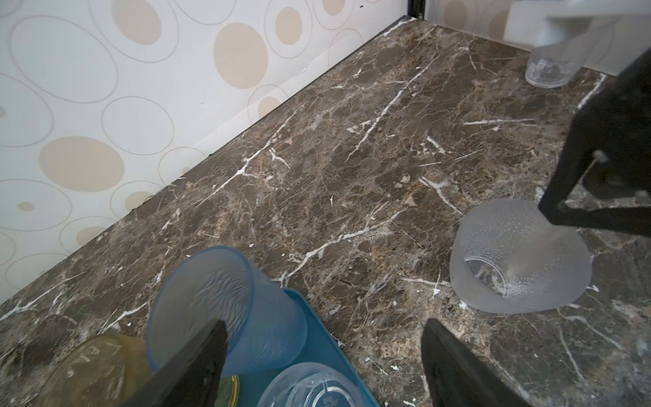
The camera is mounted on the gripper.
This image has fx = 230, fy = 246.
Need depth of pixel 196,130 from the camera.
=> 47.3 cm
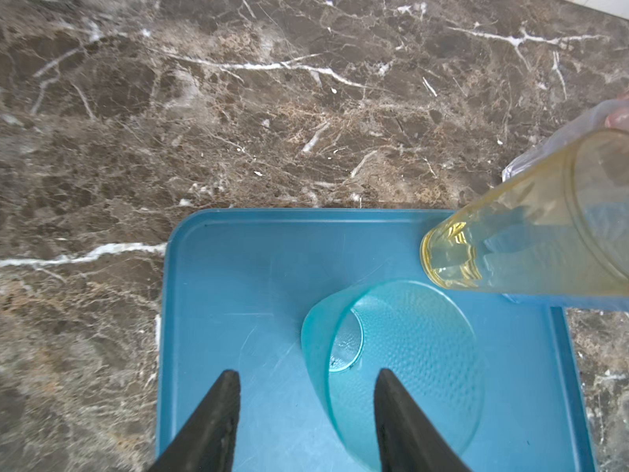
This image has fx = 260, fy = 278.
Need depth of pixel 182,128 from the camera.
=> 24.0 cm
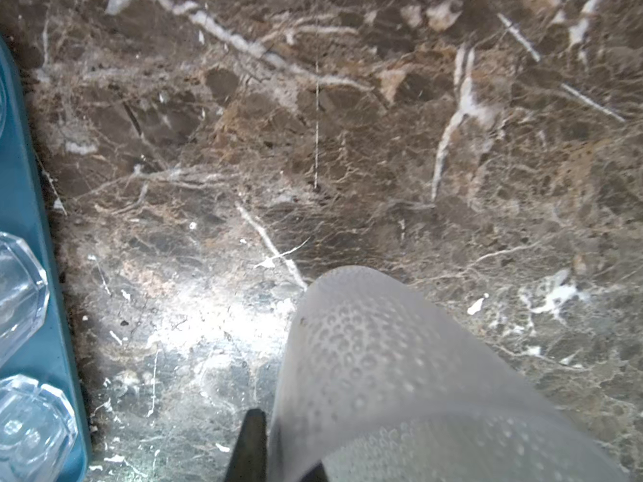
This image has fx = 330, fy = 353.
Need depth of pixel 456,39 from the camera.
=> 16.9 cm
